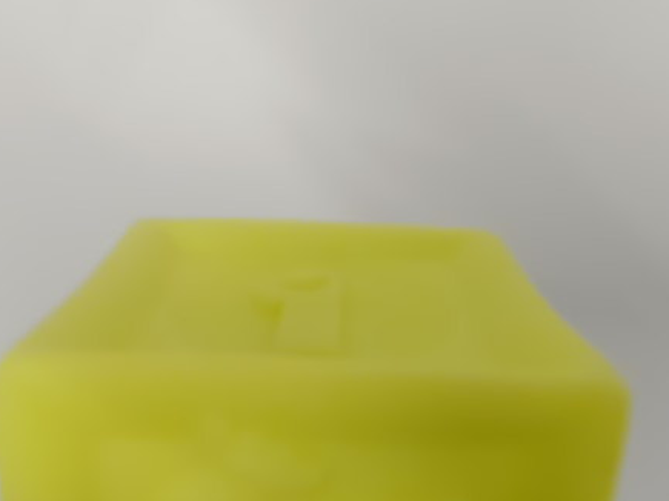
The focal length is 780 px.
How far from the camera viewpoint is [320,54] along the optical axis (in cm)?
24.4

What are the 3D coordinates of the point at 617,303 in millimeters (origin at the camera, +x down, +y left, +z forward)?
(18, -97, 272)

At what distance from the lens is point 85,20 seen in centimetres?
23.8

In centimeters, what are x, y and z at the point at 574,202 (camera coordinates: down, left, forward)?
(-1.6, -7.9, 26.1)

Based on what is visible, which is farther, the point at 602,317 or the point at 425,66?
the point at 602,317

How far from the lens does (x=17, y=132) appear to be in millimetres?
247

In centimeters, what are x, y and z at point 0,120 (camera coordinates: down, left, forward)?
(-4.1, 10.6, 24.6)

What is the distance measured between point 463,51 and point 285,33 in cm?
5.6

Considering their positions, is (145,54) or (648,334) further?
(648,334)

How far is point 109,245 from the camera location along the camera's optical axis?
259 mm

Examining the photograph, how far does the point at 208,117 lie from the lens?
24.8 centimetres

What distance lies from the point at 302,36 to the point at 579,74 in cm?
8.8

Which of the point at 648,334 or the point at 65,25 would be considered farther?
the point at 648,334

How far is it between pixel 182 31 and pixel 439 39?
3.14 inches

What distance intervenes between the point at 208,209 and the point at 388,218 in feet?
0.197

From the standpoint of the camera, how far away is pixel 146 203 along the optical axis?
0.255 m

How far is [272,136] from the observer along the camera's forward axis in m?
0.250

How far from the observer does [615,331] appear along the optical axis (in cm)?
27.5

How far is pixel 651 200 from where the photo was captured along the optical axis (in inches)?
10.31
